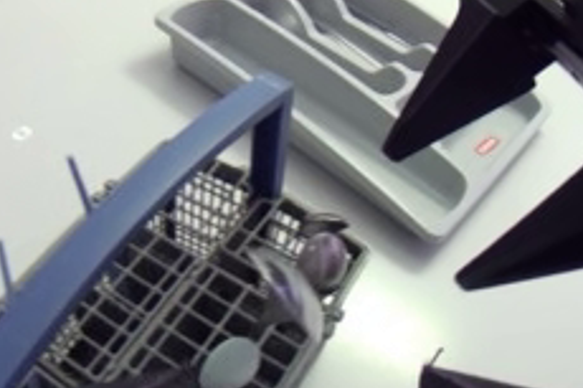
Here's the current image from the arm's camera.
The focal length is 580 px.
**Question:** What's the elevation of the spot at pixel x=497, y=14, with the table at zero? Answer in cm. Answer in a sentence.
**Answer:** The spot at pixel x=497, y=14 is 27.7 cm above the table.

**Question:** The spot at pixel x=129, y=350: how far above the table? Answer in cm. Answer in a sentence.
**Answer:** Relative to the table, the height of the spot at pixel x=129, y=350 is 12.1 cm.

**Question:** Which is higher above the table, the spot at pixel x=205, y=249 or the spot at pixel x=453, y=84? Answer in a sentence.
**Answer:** Of the spot at pixel x=205, y=249 and the spot at pixel x=453, y=84, the spot at pixel x=453, y=84 is higher.

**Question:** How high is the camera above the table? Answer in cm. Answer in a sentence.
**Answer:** The lens's height over the table is 37.6 cm.

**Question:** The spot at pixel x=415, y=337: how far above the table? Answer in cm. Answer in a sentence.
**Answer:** The spot at pixel x=415, y=337 is 0.0 cm above the table.

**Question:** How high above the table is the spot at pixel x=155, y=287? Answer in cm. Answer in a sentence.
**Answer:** The spot at pixel x=155, y=287 is 11.9 cm above the table.

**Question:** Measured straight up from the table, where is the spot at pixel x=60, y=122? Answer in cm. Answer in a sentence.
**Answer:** The spot at pixel x=60, y=122 is 0.0 cm above the table.

